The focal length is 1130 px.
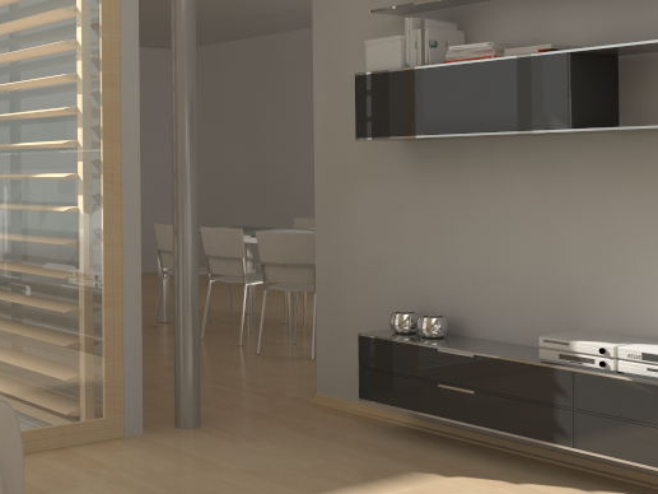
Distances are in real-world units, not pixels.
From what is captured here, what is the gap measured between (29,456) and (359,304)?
180cm

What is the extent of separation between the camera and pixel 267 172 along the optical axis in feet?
40.7

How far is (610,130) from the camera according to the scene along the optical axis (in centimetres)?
424

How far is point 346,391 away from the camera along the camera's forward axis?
5841 mm

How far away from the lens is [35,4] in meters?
4.79

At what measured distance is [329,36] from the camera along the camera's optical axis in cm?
579

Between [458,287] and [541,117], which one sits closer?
[541,117]

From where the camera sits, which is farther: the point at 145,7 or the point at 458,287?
the point at 145,7

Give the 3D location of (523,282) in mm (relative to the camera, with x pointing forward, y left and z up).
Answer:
(4942, -822, -143)

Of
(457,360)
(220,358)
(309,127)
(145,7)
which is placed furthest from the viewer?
(309,127)

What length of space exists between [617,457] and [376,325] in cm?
163

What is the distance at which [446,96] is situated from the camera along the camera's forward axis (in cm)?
480

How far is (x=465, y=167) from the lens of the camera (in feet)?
16.9

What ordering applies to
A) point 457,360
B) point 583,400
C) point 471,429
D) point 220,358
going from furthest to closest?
point 220,358, point 471,429, point 457,360, point 583,400

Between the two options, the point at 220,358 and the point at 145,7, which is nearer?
the point at 220,358

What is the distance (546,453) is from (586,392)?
2.04 feet

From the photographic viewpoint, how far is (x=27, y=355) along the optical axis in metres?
4.86

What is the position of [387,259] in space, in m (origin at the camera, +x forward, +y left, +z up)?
(5.56, -0.28, -0.06)

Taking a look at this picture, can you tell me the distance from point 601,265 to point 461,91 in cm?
90

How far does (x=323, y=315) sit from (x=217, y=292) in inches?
215

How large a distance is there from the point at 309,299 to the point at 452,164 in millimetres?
5563

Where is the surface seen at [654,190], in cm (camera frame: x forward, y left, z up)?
(444, -123, 22)

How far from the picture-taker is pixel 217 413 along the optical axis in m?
5.73
